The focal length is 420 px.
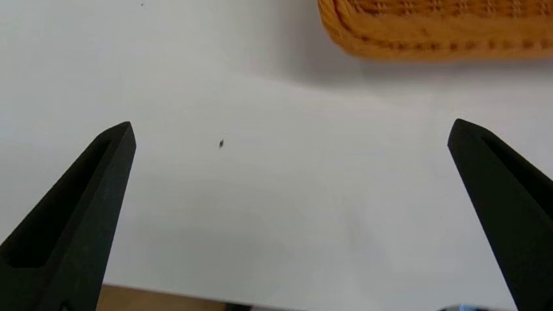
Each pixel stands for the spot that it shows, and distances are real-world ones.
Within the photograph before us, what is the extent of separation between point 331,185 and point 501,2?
0.20 m

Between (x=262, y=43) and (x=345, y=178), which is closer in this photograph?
(x=262, y=43)

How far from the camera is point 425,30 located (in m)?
0.29

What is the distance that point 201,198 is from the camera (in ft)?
1.06

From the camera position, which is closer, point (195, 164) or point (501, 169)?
point (501, 169)

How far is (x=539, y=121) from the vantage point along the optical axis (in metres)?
0.36

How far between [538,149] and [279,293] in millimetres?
252

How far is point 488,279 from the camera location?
0.37 meters

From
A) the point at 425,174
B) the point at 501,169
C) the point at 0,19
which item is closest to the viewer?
the point at 501,169

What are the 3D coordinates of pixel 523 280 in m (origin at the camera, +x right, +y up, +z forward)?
(0.053, -0.027, 0.091)

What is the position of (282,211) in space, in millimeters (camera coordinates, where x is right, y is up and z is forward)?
(5, -44, 335)

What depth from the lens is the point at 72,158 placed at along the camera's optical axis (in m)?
0.31

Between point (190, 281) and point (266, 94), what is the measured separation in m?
0.16

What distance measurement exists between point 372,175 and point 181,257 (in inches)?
6.52

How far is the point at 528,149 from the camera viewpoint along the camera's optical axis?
14.25 inches

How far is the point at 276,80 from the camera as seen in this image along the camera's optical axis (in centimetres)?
32.4

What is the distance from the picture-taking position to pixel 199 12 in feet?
1.02

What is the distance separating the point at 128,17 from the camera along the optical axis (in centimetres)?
30.3

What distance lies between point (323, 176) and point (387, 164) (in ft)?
0.18

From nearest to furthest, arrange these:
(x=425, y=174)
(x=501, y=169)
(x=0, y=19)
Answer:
(x=501, y=169)
(x=0, y=19)
(x=425, y=174)

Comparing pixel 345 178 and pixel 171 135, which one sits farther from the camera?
pixel 345 178

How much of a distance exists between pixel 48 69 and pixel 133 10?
76 mm

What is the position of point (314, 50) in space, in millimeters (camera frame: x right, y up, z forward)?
(30, 82, 326)
